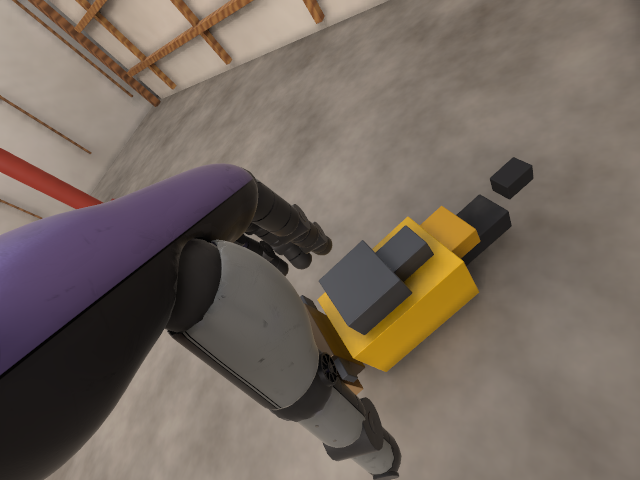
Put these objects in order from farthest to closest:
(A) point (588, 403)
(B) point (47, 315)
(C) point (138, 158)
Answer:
(C) point (138, 158) → (A) point (588, 403) → (B) point (47, 315)

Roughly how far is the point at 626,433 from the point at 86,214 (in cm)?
58.2

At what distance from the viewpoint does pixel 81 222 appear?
0.318ft

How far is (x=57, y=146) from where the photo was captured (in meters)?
2.190

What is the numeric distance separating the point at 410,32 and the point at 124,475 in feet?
5.060

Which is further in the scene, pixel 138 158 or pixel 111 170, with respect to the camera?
pixel 111 170

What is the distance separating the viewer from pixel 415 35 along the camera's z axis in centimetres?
101.9

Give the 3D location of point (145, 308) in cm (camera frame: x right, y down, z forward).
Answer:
(-5.4, 2.1, 9.7)

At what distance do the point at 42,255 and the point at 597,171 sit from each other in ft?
2.363

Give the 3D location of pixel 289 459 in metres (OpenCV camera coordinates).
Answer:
(-0.058, 0.415, 0.593)

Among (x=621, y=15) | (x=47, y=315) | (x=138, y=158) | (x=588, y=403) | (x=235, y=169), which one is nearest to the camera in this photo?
(x=47, y=315)

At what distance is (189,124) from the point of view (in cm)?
185.8

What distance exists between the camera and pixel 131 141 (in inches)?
96.11

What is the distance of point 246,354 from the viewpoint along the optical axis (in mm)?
130

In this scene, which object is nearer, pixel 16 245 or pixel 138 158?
pixel 16 245

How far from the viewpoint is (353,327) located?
455mm

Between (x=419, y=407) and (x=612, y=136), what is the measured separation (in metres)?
0.575

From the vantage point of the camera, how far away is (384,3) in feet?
4.059

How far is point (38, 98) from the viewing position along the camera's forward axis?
82.34 inches

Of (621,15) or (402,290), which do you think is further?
(621,15)

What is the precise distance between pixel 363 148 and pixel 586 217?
1.782 ft

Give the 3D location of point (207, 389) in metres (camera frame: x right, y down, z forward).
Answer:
(-0.283, 0.376, 0.790)

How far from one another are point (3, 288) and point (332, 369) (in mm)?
135
